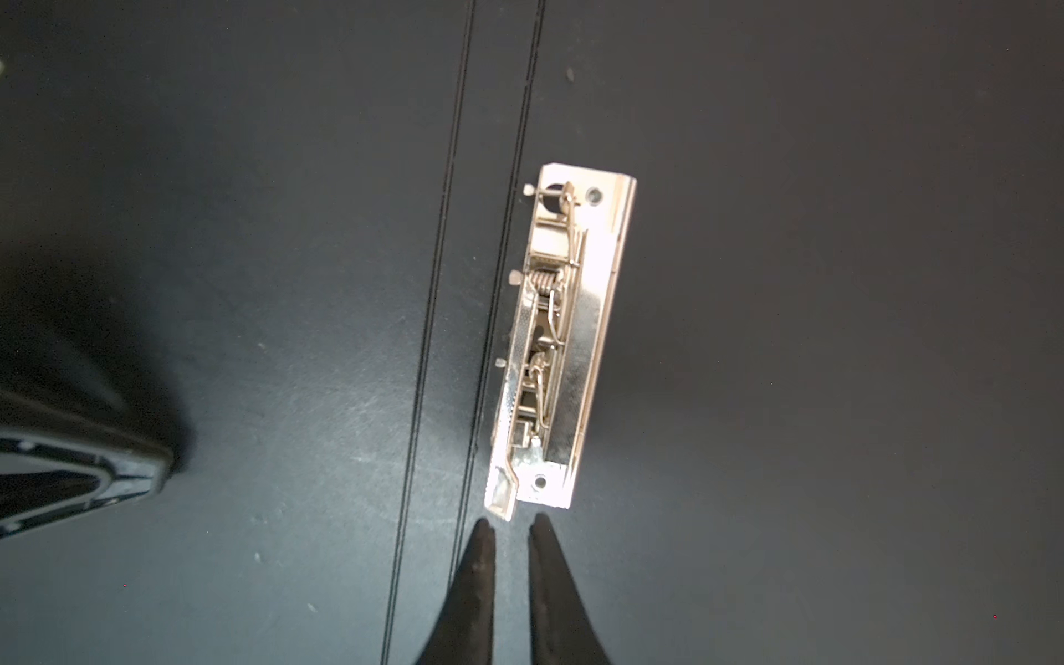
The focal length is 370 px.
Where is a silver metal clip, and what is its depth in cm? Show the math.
Location: (567, 278)
Opposite edges: (524, 500), (583, 168)
Size in the image = √((583 - 524)² + (500 - 168)²) = 337 px
Actual size ≈ 11.6 cm
Distance from the camera = focal length × actual size / size in the image = 370 × 11.6 / 337 = 12.7 cm
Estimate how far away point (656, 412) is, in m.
0.148
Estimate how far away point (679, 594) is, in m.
0.158
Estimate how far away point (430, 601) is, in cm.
16.1
